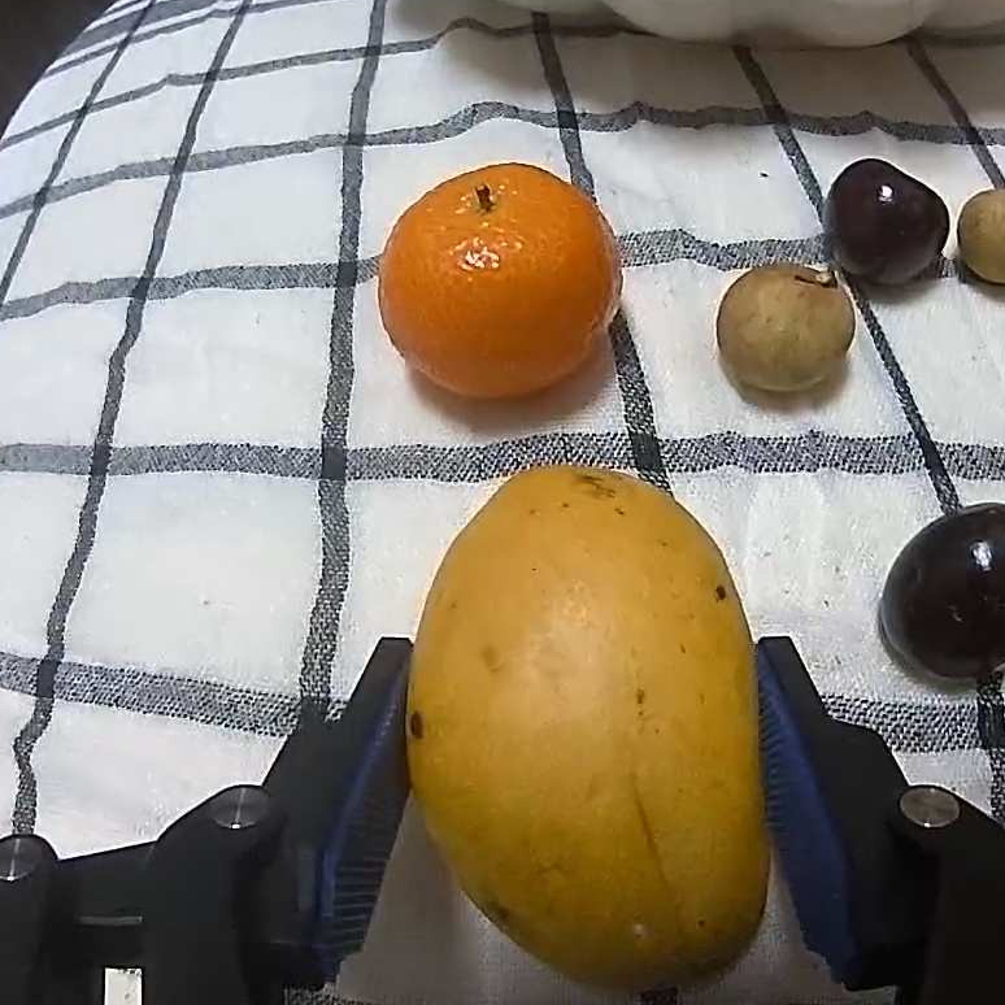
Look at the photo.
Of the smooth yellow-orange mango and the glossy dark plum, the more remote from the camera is the glossy dark plum.
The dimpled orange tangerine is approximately 4.6 cm in width.
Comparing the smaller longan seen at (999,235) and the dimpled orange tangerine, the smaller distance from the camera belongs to the dimpled orange tangerine.
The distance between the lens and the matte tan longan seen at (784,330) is 14.2 cm.
